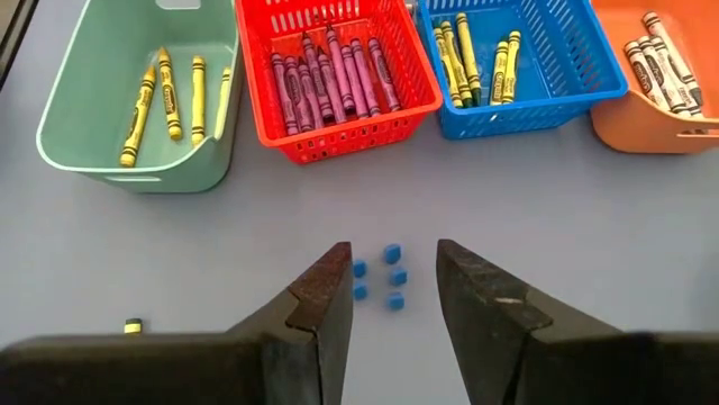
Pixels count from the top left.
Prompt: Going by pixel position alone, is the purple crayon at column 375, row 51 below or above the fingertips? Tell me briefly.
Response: The purple crayon at column 375, row 51 appears above the fingertips in the photo.

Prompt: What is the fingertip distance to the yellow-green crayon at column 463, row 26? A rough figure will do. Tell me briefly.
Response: About 26 cm straight-line.

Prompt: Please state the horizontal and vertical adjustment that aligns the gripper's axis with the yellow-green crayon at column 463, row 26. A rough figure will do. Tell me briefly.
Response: You'd move 7 cm right and 9 cm up.

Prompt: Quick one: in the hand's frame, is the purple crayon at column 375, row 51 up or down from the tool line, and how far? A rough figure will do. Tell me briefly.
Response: You'd move 7 cm up.

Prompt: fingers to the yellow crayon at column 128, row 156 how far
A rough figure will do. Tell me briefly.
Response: 24 cm in a straight line.

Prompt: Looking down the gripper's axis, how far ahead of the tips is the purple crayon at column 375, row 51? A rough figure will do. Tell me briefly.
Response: I'd say 22 cm.

